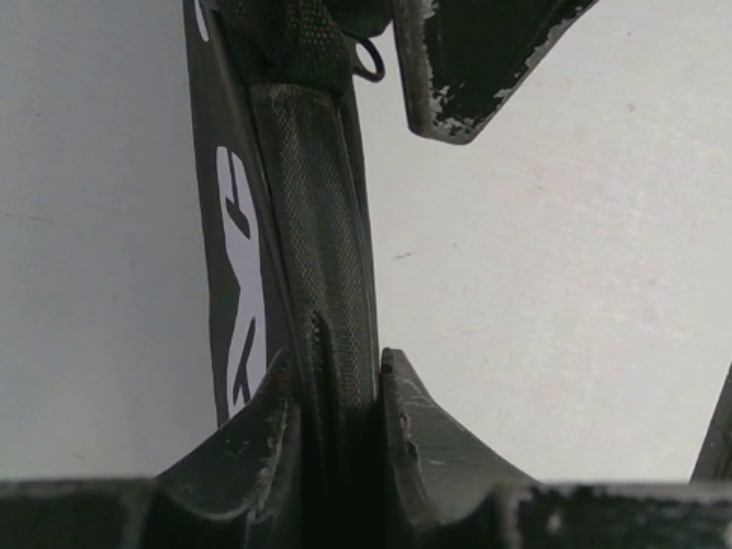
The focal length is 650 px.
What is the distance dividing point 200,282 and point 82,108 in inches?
4.28

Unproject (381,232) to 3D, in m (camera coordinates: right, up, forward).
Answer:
(0.008, 0.021, 0.325)

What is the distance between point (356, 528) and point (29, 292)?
0.28 metres

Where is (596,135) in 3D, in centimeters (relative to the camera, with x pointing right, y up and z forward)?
(11.4, 6.9, 32.5)

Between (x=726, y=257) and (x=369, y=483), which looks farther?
(x=726, y=257)

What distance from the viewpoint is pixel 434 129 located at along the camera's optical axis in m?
0.11

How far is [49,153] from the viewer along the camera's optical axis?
330 millimetres

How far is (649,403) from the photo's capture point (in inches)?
12.60

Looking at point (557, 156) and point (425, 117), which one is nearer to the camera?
point (425, 117)

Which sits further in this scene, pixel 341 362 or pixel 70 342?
pixel 70 342

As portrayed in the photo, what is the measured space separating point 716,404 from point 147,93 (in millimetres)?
324

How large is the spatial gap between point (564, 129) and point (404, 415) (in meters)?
0.26

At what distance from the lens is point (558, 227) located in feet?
1.06

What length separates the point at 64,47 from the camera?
0.33 m

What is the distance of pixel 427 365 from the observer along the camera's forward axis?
0.32 meters

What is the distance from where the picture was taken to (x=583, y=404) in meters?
0.32

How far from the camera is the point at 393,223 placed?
0.33 m

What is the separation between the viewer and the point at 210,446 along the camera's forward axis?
9.0 centimetres

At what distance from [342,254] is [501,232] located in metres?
0.23

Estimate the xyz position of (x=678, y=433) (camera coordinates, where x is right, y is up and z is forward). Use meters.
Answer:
(0.153, -0.078, 0.319)

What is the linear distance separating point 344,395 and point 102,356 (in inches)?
10.03
